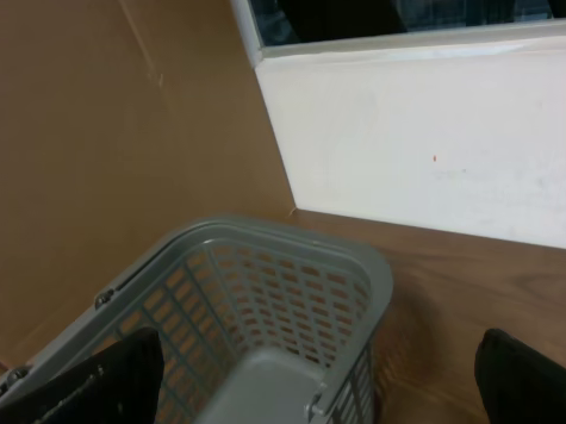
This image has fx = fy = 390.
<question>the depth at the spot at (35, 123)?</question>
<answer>About 48.2 centimeters.</answer>
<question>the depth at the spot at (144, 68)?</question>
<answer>About 58.3 centimeters.</answer>
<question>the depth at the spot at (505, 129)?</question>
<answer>About 58.4 centimeters.</answer>
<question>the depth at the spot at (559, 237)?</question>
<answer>About 63.9 centimeters.</answer>
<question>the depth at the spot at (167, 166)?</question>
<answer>About 63.7 centimeters.</answer>
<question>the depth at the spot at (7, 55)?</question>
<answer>About 45.1 centimeters.</answer>
